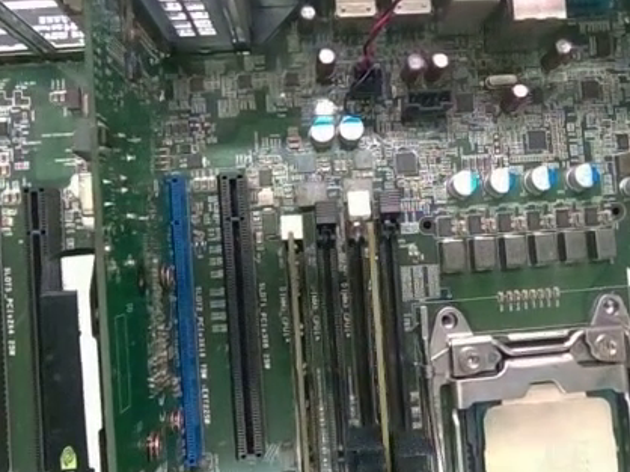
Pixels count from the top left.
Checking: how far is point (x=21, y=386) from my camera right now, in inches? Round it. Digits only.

8

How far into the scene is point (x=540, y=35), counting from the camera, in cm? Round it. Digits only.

19

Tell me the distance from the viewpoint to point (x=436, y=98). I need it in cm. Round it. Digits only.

19

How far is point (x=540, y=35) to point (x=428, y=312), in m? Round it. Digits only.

0.10

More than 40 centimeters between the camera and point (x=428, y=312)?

No

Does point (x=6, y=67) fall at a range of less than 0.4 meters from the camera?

Yes

